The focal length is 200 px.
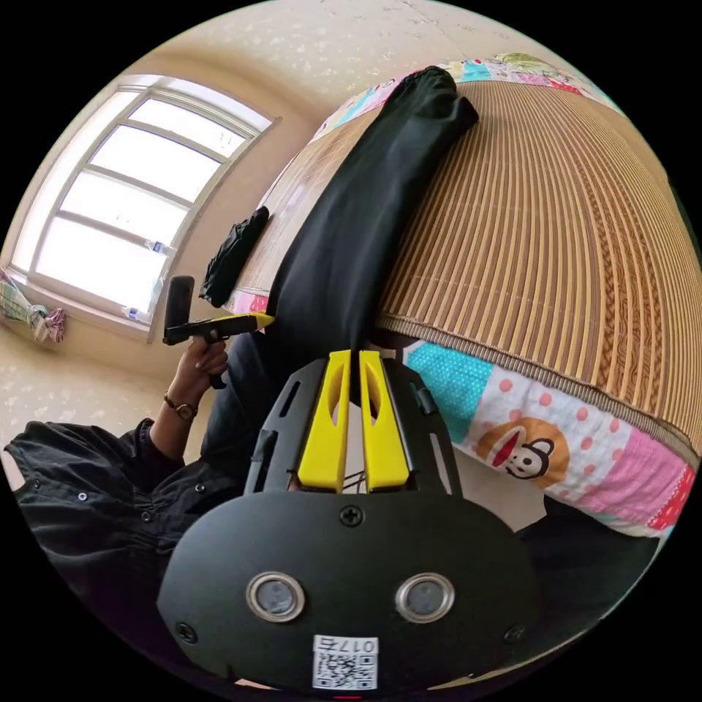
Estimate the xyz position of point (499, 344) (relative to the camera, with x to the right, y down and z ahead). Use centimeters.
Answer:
(10.1, -0.9, 12.0)

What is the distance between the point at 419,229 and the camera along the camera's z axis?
0.580 feet

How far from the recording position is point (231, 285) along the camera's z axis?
60.8 centimetres

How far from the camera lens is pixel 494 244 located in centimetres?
12.7

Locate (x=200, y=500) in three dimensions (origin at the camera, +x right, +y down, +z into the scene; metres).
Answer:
(-0.212, 0.199, 0.199)

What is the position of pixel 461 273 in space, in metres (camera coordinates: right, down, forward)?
(0.088, -0.068, 0.142)

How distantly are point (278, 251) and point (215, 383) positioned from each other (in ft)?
1.025

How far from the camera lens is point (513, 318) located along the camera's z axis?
0.116 m

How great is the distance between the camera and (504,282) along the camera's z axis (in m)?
0.121

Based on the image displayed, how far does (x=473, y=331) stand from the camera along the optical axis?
0.132m

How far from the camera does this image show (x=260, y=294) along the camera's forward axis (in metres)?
0.405

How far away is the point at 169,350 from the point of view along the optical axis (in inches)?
43.71

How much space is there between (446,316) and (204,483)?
1.269 ft

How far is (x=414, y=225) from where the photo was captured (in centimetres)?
18.0
